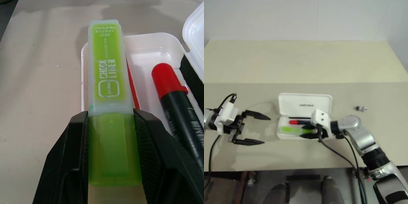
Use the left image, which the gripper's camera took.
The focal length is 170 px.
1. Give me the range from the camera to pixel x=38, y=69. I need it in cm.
16.1 cm.
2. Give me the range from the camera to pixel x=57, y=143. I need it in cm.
6.8 cm.
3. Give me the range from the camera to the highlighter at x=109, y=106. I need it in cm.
9.1 cm.
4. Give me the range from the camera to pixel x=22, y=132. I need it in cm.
12.2 cm.
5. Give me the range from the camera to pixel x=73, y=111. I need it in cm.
13.0 cm.
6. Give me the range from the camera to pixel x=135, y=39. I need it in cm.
15.0 cm.
